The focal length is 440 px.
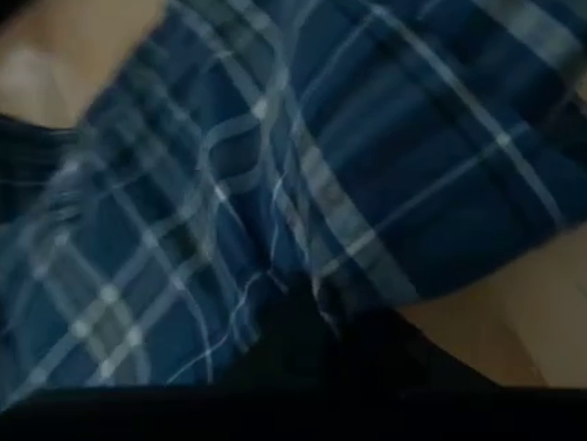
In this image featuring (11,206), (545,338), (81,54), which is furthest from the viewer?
(81,54)

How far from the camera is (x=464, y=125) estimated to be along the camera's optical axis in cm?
11.5

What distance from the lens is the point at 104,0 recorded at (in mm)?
303

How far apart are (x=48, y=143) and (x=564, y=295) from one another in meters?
0.260

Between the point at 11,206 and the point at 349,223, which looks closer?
the point at 349,223

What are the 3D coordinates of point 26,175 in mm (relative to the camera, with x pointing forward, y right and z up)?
(239, -144, 24)

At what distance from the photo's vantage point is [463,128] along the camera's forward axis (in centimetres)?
11.5

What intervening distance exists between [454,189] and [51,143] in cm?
22.7

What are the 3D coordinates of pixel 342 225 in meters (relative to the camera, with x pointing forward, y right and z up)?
(0.112, 0.012, -0.001)

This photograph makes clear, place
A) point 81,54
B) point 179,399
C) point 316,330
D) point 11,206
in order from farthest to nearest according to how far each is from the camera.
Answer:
point 81,54
point 11,206
point 316,330
point 179,399

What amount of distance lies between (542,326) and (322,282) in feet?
0.304

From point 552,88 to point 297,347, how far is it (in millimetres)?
104

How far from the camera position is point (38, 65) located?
1.044 feet

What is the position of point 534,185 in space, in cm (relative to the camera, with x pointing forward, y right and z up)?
(10.8, 5.9, 0.9)

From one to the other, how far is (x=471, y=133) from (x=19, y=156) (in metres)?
0.235

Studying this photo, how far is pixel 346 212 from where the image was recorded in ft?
0.372

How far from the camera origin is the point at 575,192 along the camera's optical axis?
0.351 ft

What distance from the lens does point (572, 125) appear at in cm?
12.2

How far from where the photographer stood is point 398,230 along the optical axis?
0.110 metres

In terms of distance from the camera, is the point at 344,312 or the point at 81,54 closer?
the point at 344,312

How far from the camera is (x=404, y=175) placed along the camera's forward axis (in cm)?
11.4

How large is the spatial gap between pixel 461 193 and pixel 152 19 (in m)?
0.240

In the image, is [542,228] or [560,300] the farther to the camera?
[560,300]
